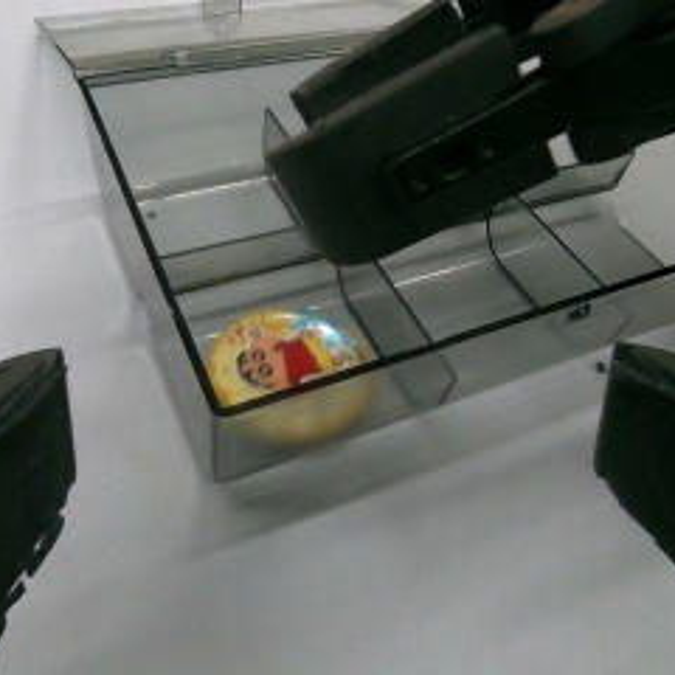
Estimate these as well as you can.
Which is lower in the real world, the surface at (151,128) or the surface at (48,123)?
The surface at (48,123).
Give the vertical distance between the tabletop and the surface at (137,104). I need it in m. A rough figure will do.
About 0.03 metres.
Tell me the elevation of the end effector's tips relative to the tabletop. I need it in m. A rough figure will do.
About 0.05 metres.
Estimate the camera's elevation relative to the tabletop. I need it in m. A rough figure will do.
About 0.15 metres.
